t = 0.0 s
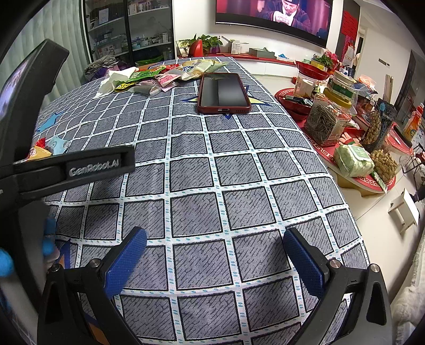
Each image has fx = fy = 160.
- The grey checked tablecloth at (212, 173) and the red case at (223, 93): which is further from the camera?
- It would be the red case.
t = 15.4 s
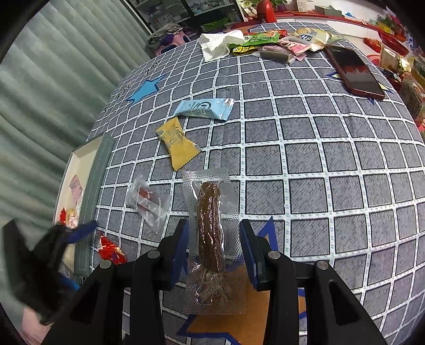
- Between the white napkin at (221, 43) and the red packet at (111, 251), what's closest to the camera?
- The nearer one is the red packet.
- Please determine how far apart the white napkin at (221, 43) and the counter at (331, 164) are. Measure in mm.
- I'd say 308 mm.
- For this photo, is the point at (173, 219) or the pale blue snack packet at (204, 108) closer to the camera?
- The closer one is the point at (173, 219).
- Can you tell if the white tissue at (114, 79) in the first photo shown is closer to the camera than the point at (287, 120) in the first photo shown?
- No.
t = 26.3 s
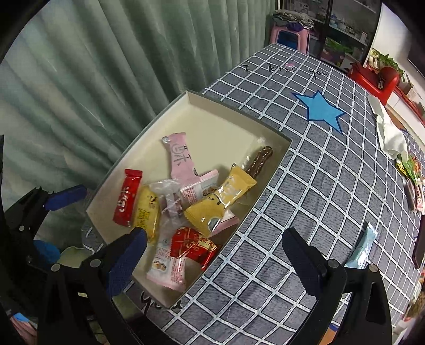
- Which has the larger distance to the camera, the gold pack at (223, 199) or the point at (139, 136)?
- I'd go with the point at (139, 136).
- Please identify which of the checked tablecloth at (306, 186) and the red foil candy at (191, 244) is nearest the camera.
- The closer one is the red foil candy.
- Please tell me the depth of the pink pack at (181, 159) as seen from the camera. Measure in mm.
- Roughly 225 mm.
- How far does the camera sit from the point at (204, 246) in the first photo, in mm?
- About 106 mm from the camera.
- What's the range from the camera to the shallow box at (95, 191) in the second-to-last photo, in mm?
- Roughly 244 mm.
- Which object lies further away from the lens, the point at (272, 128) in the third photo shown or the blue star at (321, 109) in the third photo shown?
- Probably the blue star at (321, 109) in the third photo shown.
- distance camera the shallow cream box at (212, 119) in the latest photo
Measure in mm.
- Maybe 265 mm.
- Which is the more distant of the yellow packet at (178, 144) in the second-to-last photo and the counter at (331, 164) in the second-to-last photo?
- The yellow packet is further away.
